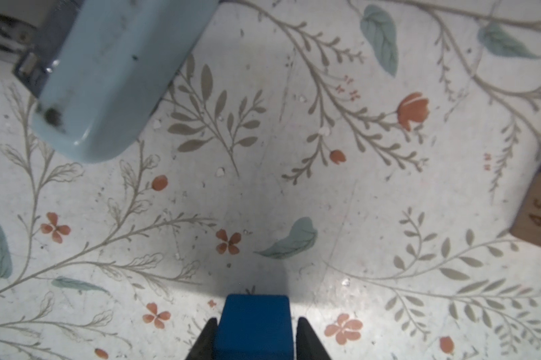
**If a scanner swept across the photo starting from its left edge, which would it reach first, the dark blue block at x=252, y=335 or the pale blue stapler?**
the pale blue stapler

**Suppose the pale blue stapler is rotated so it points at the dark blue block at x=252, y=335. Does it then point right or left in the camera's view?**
right

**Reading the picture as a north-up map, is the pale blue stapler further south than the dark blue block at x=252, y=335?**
no

